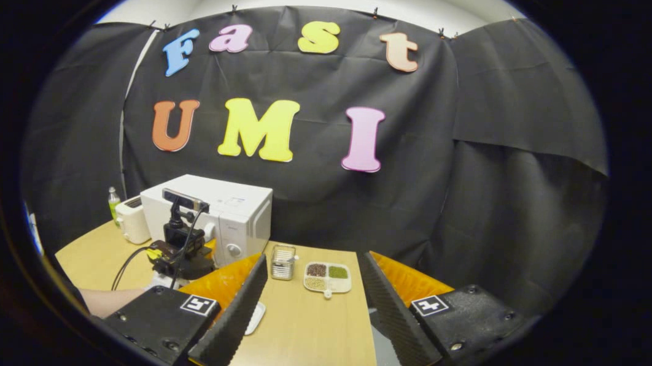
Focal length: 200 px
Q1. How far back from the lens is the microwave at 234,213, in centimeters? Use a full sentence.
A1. The microwave at 234,213 sits 48.9 centimeters from the camera.

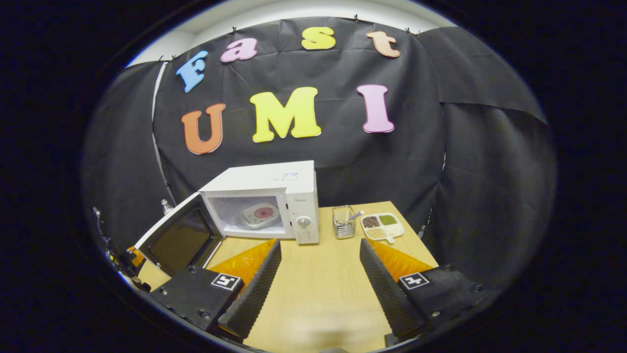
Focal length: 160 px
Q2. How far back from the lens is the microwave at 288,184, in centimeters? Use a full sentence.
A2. The microwave at 288,184 sits 47.6 centimeters from the camera.

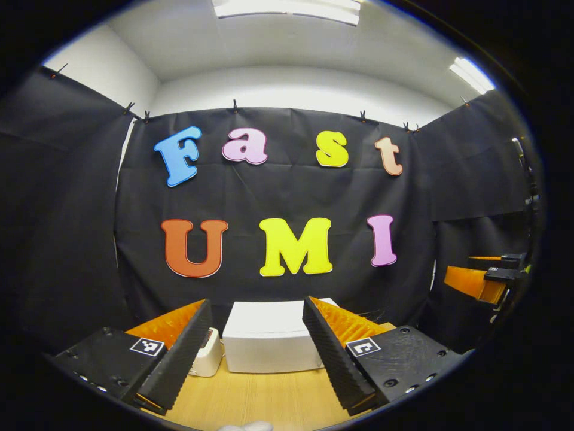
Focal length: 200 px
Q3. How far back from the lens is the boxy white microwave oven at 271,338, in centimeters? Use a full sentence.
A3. The boxy white microwave oven at 271,338 sits 40.3 centimeters from the camera.

